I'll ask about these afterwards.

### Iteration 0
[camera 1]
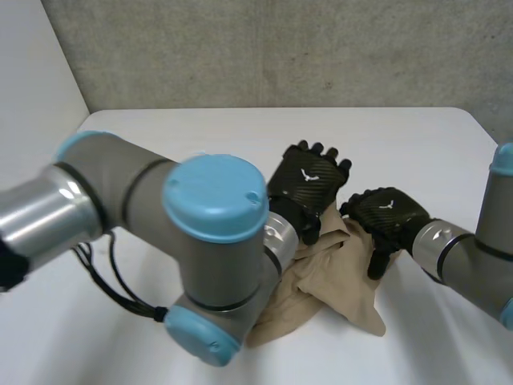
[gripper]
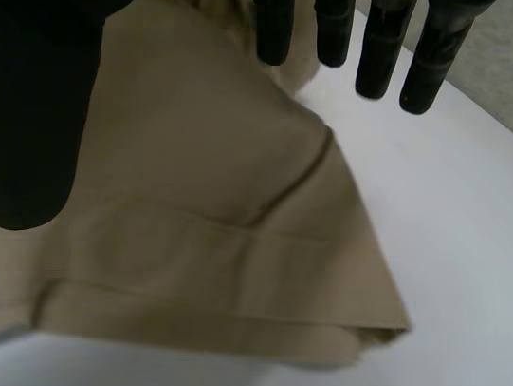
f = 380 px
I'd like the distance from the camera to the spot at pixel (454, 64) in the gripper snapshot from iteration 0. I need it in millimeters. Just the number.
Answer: 597

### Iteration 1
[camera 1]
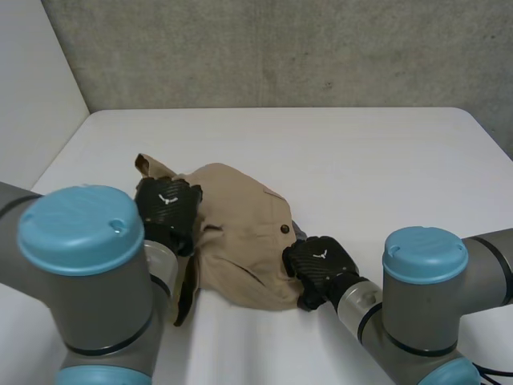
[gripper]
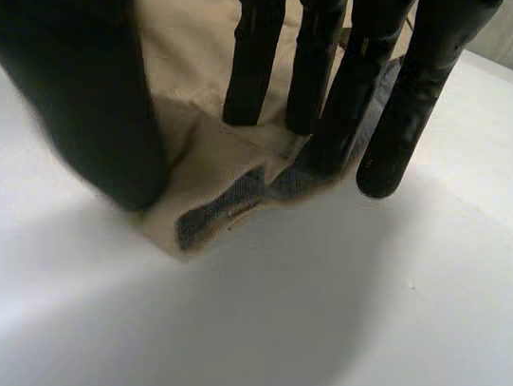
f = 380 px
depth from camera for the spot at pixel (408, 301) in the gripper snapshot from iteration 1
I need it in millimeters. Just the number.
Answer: 288

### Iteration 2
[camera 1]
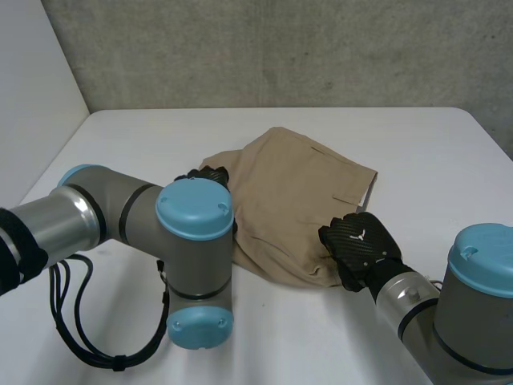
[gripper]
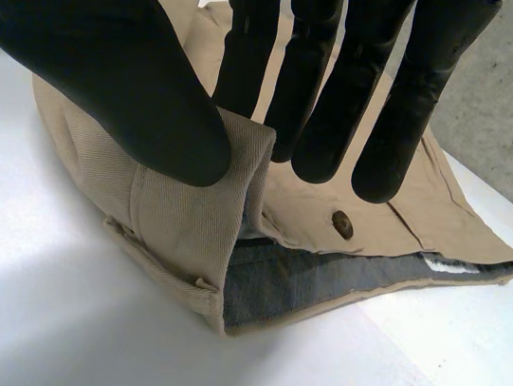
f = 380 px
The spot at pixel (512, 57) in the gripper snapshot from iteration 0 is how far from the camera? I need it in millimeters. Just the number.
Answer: 544
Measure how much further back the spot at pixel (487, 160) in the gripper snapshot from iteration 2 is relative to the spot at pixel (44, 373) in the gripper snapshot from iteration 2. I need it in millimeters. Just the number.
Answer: 499
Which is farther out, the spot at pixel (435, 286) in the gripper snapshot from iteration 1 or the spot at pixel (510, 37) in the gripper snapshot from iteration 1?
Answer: spot at pixel (510, 37) in the gripper snapshot from iteration 1
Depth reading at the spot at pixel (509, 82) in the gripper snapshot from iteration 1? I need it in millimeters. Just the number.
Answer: 542
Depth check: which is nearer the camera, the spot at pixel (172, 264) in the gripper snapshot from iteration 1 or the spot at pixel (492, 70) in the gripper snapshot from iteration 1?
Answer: spot at pixel (172, 264) in the gripper snapshot from iteration 1
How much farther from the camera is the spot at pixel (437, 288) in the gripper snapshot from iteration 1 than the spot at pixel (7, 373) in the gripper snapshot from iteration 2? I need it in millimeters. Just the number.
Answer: 177
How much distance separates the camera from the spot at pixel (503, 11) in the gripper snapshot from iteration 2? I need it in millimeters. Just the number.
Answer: 576
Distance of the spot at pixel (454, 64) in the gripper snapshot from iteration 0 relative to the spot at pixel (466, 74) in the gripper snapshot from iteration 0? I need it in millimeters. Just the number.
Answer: 25
